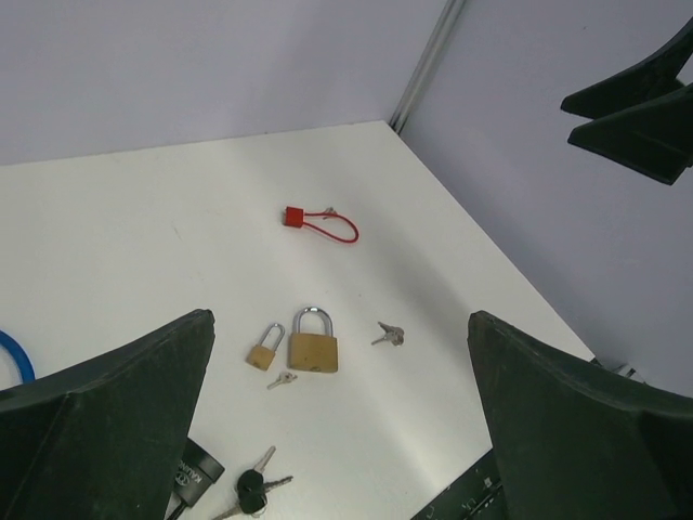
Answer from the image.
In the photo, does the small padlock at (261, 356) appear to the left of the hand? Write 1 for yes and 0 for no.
1
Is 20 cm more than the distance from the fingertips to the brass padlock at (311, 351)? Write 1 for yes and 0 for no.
0
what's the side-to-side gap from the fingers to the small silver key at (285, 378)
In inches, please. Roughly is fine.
3 in to the left
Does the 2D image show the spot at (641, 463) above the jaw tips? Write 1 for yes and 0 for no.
0
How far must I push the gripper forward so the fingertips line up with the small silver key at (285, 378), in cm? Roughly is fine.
16 cm
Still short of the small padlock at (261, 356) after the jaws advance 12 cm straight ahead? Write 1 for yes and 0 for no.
1
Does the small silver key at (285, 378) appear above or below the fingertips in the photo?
below
